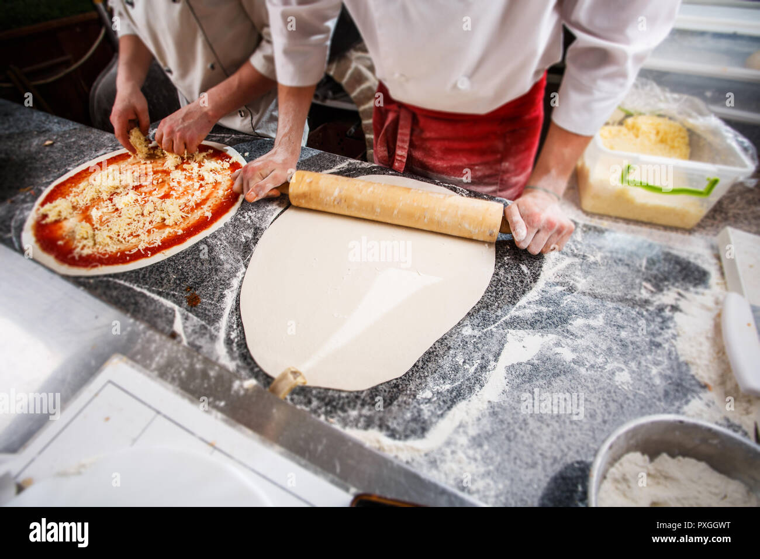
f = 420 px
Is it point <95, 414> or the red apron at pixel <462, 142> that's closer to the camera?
Point <95, 414>.
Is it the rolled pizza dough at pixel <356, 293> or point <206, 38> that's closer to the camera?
The rolled pizza dough at pixel <356, 293>.
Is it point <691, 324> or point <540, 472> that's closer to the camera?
Point <540, 472>.
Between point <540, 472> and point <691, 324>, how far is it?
285 mm.
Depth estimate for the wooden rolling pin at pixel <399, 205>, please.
569 mm.
